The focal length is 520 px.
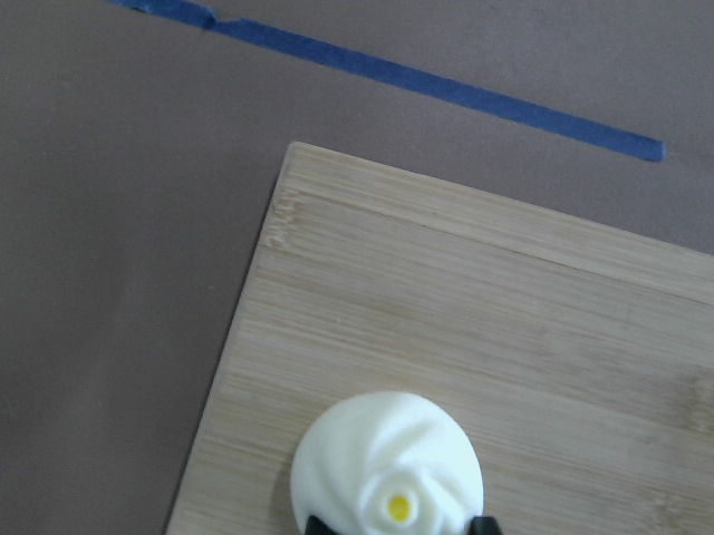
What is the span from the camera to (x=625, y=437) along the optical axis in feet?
0.59

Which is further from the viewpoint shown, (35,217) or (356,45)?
(356,45)

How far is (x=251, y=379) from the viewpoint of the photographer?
0.17 m

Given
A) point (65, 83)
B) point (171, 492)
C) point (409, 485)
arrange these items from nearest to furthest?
point (409, 485), point (171, 492), point (65, 83)

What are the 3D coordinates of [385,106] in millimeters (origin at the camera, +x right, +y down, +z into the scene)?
(11, -66, 212)

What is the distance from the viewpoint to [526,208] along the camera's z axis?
19.4 cm

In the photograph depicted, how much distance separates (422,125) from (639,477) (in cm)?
15.3

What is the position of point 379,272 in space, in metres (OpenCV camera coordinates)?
(0.008, 0.002, 0.185)

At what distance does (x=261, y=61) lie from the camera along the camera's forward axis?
212 mm

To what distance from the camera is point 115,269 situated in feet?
0.64

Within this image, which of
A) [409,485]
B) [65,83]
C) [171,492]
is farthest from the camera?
[65,83]

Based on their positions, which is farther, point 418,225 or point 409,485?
point 418,225

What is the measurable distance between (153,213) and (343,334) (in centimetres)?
8.8

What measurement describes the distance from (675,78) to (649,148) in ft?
0.12

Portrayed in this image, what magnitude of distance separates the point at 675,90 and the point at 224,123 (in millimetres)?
193

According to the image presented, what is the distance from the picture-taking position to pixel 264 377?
6.92 inches

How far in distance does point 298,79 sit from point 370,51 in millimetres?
33

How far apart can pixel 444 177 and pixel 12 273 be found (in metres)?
0.17

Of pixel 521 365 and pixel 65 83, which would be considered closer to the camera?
pixel 521 365

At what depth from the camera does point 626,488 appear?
17.7 centimetres

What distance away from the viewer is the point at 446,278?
186 mm

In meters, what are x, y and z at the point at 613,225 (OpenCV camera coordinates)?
(0.104, -0.016, 0.210)

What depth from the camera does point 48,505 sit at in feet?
0.59
